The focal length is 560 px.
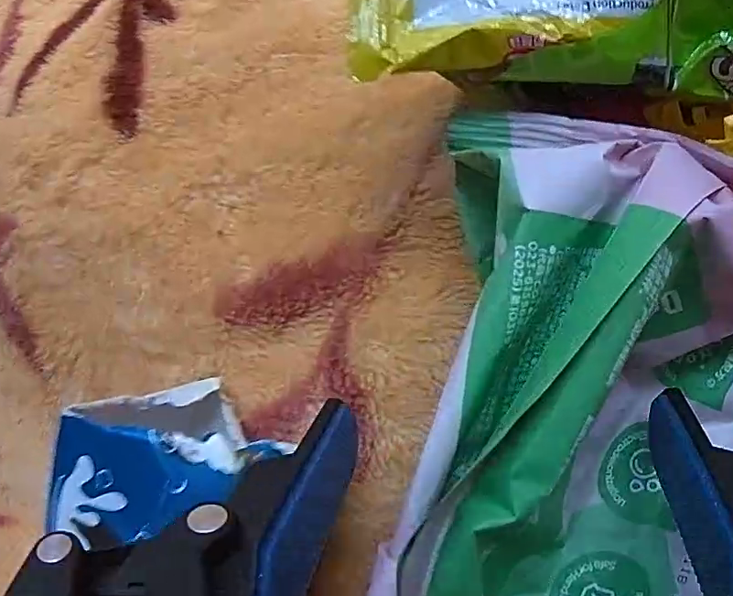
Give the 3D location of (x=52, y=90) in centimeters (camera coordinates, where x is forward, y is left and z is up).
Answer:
(18.9, 13.0, 7.7)

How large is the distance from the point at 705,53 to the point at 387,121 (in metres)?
0.091

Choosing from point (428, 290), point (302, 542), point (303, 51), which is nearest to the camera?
point (302, 542)

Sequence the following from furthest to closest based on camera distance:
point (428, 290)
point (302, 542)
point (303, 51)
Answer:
point (303, 51)
point (428, 290)
point (302, 542)

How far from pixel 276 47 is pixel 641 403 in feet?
0.498

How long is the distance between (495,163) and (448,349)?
0.058 metres

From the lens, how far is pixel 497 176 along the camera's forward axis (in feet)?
0.343

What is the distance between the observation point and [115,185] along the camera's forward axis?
0.173 meters

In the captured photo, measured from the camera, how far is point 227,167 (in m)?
0.166

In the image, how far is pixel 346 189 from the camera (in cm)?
15.5

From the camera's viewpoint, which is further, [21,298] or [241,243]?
[21,298]

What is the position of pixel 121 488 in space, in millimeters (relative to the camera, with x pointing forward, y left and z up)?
(112, 57, -42)

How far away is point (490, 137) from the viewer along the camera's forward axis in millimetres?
104

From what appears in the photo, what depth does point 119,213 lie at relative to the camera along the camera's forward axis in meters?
0.171

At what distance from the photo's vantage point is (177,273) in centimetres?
16.5

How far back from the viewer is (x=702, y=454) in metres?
0.079

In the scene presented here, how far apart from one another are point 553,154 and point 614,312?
3.1cm

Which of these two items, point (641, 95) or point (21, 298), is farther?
point (21, 298)

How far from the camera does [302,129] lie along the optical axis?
0.162 metres

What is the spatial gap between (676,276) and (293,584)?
3.27 inches

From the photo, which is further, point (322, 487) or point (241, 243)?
point (241, 243)

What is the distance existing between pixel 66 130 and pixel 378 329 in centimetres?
13.9

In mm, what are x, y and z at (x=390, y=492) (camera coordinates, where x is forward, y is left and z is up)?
(148, -5, -53)
